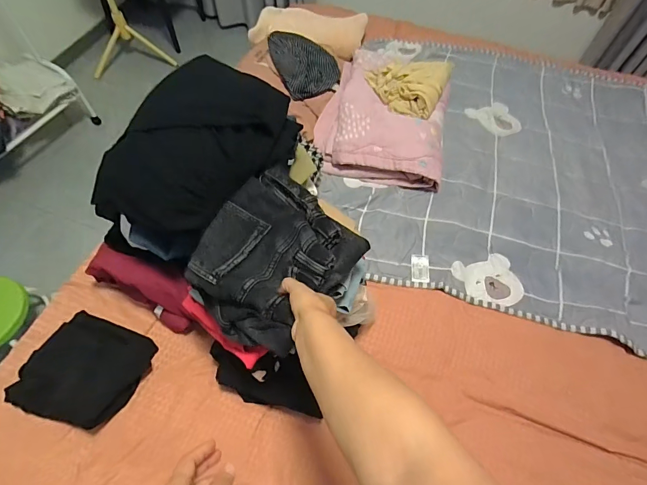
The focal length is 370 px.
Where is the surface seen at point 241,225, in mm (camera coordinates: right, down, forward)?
(-135, -27, 610)

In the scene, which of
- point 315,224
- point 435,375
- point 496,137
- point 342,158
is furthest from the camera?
point 496,137

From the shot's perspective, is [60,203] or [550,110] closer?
[550,110]

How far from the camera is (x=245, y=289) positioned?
538mm

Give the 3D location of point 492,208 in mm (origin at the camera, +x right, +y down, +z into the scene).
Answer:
(460, -92, 1007)

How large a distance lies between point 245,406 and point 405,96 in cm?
88.5

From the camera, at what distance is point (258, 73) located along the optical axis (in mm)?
1043

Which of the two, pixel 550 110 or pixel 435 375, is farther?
pixel 550 110

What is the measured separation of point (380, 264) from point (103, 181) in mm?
594

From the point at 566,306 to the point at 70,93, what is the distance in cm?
203.4

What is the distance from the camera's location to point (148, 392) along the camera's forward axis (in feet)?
2.429

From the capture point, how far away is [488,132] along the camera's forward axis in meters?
1.179

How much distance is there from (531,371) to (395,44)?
1.211 metres

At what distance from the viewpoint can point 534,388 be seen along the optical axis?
75.0 centimetres

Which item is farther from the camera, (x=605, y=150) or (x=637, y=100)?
(x=637, y=100)

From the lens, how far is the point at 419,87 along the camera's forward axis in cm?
103.2

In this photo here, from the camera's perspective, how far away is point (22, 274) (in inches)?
61.78

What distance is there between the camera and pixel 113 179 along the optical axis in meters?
0.633

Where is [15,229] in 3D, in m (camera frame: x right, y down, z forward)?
(-1.316, -0.057, 1.578)

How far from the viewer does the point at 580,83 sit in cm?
135.9

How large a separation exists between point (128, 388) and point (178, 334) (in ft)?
0.436

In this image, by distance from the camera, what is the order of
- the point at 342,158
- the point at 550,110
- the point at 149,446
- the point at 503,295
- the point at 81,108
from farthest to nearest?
1. the point at 81,108
2. the point at 550,110
3. the point at 342,158
4. the point at 503,295
5. the point at 149,446

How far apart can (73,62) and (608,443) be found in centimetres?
269.1
